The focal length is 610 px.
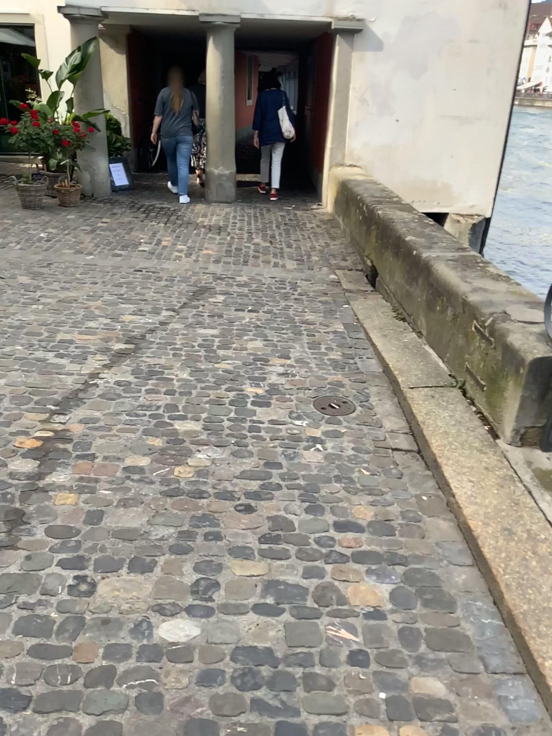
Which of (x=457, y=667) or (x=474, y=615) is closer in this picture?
(x=457, y=667)

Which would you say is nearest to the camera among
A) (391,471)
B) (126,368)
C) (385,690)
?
(385,690)

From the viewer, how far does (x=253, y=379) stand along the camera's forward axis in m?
3.48

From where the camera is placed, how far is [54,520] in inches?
87.9

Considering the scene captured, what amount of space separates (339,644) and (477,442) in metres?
1.33

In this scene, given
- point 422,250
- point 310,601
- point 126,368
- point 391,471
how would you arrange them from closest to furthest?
point 310,601 < point 391,471 < point 126,368 < point 422,250

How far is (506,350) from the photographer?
2.78m

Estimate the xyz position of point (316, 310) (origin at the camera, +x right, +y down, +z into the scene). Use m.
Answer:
(0.32, -0.38, 4.70)

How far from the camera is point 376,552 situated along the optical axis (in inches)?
87.0

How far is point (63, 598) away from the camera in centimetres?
190

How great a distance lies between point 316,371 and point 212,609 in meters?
1.95

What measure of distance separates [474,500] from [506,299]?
4.47ft

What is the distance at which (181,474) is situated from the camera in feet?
8.42

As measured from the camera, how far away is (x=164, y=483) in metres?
2.50

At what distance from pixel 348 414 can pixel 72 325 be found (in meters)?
2.00

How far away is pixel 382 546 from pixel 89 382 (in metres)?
1.84

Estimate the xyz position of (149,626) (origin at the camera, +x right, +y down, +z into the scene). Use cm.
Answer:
(-37, 80, 182)

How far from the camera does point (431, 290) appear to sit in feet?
12.2

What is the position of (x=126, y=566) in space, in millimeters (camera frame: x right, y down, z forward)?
(-498, 694, 2047)

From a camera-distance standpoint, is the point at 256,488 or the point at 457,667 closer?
the point at 457,667

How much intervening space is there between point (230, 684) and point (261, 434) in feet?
4.54

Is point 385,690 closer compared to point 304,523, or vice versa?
point 385,690

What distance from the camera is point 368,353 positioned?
3949 mm
